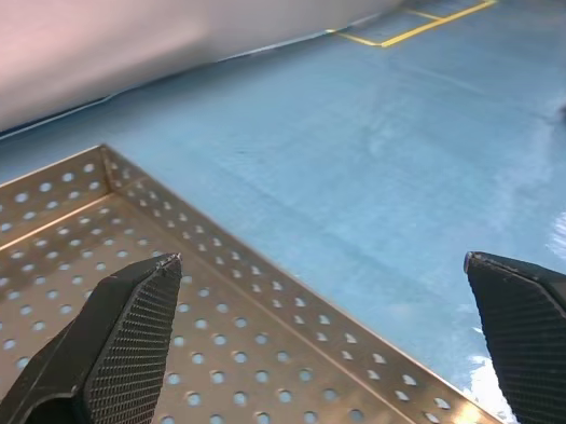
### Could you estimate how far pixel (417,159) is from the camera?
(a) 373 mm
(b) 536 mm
a

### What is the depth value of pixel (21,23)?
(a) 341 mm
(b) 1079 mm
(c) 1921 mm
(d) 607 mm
a

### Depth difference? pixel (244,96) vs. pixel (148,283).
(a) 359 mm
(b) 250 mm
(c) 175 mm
a

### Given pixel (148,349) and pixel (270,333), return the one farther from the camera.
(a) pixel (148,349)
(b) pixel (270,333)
b

